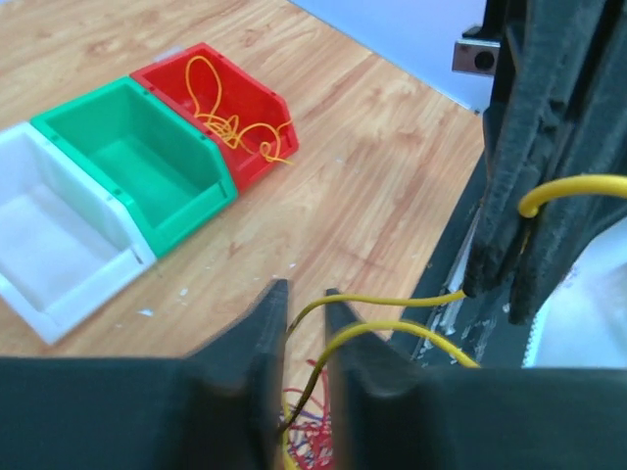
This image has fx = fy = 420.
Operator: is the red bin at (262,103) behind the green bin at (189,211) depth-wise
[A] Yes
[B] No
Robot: [A] Yes
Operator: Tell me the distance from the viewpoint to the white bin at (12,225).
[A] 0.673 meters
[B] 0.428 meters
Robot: [B] 0.428 meters
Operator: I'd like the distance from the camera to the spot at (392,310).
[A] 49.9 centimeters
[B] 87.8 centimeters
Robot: [A] 49.9 centimeters
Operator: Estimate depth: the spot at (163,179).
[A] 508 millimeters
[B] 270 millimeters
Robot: [A] 508 millimeters
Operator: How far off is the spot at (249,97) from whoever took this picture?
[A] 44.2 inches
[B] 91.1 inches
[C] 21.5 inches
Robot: [C] 21.5 inches
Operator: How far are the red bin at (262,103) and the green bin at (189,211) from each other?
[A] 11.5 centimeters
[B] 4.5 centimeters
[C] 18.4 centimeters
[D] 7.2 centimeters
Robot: [C] 18.4 centimeters
